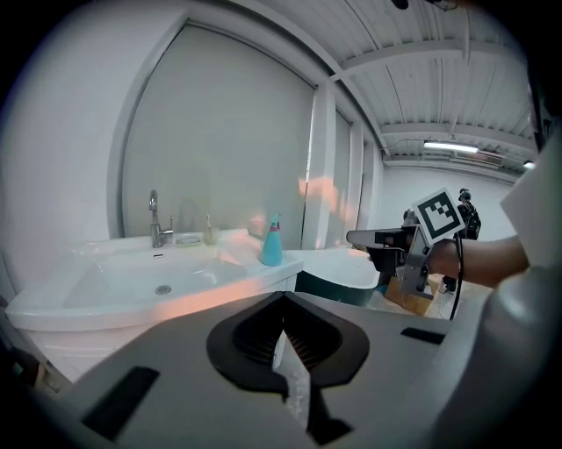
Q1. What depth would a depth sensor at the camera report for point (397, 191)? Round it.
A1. roughly 10 feet

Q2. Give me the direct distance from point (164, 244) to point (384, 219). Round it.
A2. roughly 15 feet

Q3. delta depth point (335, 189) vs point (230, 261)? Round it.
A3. roughly 4 feet

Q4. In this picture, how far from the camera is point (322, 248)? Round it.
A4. roughly 5 feet

